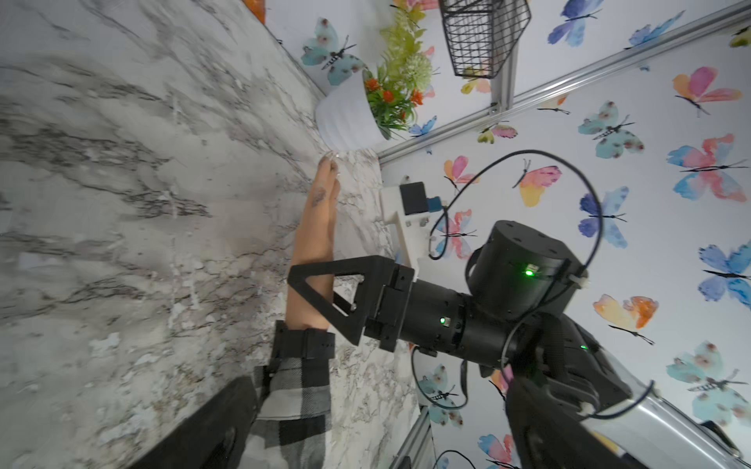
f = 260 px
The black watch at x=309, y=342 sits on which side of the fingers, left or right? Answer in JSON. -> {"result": "left"}
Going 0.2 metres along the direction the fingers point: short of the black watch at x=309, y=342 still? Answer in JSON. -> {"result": false}
